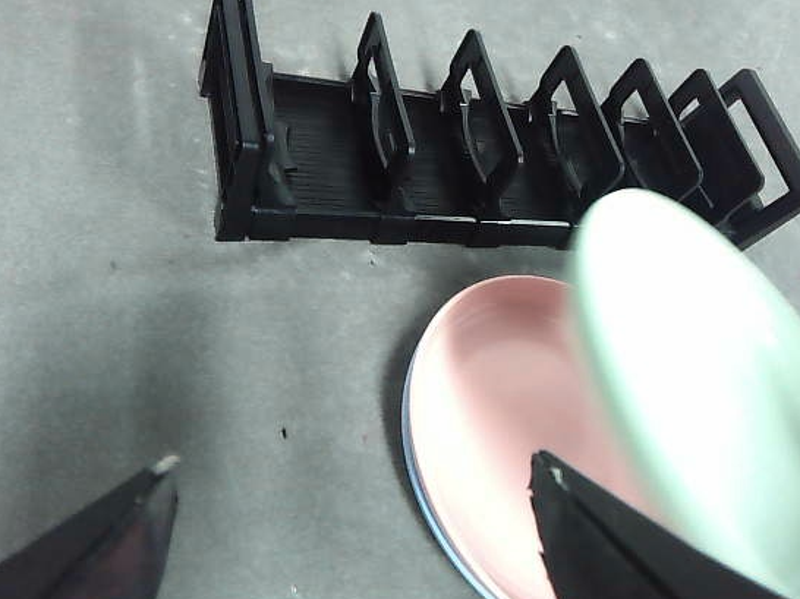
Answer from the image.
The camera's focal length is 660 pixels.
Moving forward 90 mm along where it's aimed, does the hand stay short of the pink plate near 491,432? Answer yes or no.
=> yes
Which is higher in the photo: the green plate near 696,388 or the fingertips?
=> the green plate near 696,388
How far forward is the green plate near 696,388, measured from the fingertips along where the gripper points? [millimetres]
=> 159 mm
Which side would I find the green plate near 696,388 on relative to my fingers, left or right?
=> right
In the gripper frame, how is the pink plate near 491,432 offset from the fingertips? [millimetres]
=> 75 mm to the right, 120 mm down and 219 mm forward
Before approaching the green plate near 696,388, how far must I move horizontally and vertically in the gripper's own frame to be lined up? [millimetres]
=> 149 mm to the right and 62 mm down
